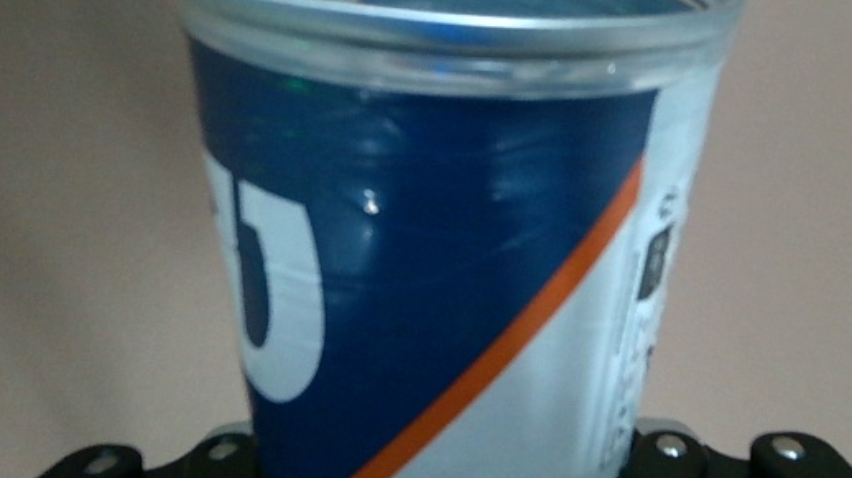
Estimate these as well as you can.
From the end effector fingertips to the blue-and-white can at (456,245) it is 81 mm.
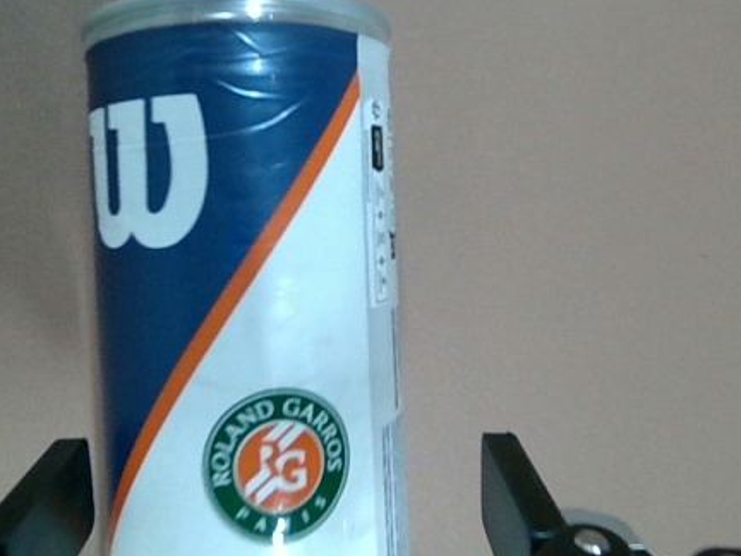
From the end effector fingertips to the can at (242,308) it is 63 mm.
